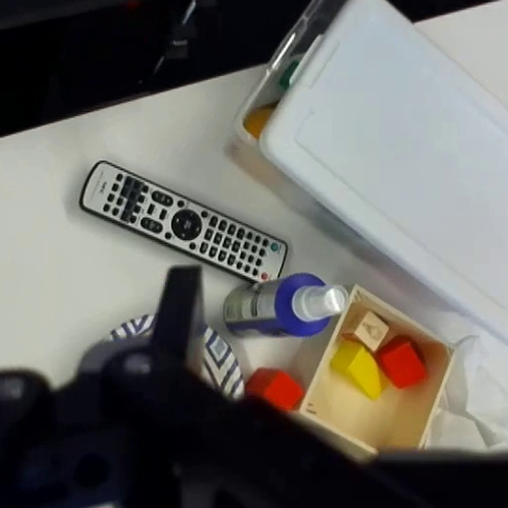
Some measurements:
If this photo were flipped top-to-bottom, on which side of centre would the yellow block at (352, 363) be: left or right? right
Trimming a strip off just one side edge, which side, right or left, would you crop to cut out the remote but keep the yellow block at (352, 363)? left
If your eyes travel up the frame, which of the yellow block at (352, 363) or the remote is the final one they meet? the remote
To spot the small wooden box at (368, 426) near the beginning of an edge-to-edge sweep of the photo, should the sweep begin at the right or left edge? right
